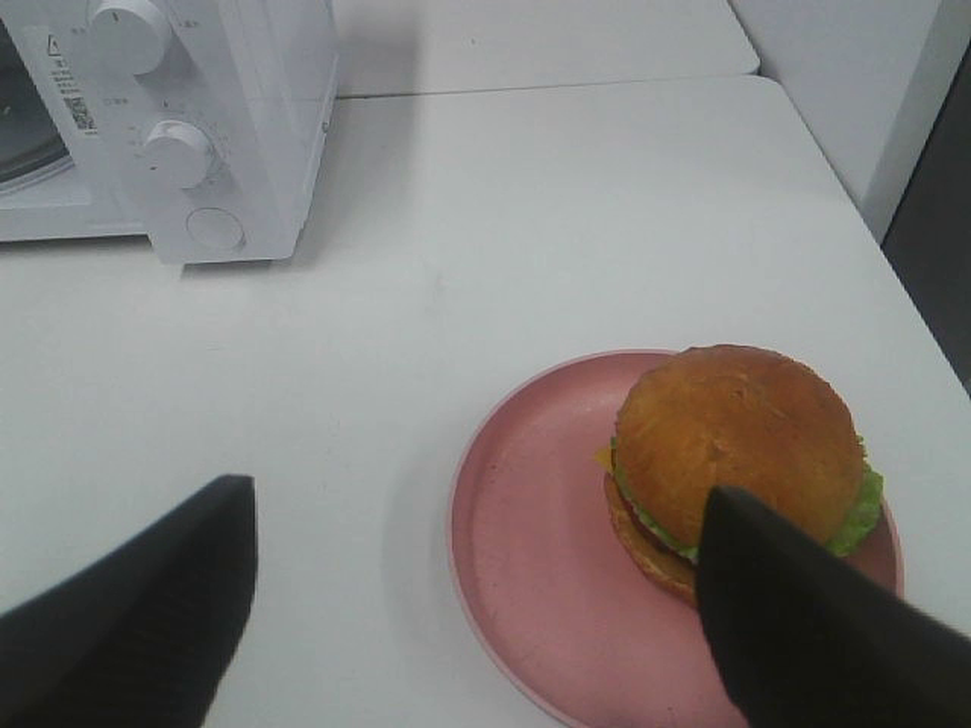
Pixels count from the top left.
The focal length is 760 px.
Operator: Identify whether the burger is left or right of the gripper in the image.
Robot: right
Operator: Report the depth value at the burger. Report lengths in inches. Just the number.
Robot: 11.8
